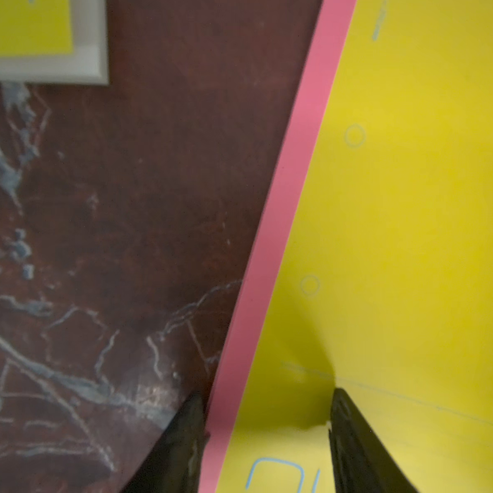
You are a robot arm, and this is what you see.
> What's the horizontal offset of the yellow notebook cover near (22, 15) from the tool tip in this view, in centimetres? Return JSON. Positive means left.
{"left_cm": 6.2}
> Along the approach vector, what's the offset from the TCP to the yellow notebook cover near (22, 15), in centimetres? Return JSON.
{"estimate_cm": 2.5}
